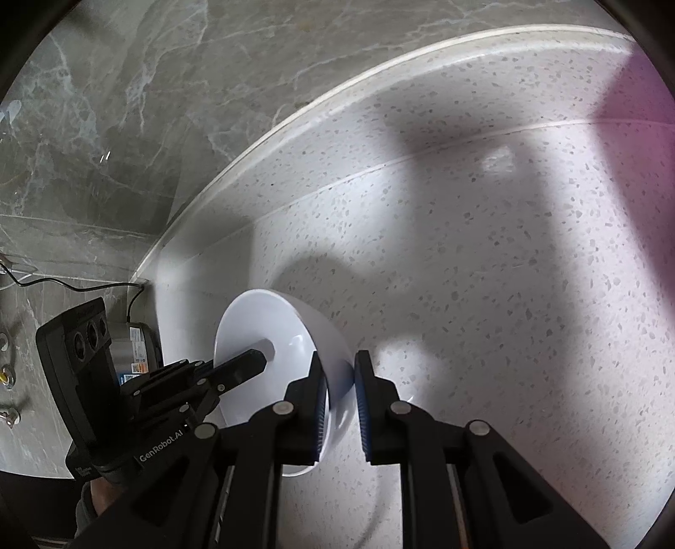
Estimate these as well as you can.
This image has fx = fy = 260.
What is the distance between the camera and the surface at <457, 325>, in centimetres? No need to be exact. 12 cm.
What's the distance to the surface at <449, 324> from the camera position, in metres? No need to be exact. 0.13 m.
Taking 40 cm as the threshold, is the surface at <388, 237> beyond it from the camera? Nope.
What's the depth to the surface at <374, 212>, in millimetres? 159 mm.
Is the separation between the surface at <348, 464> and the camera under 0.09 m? Nope.
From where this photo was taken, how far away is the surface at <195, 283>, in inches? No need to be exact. 13 in.
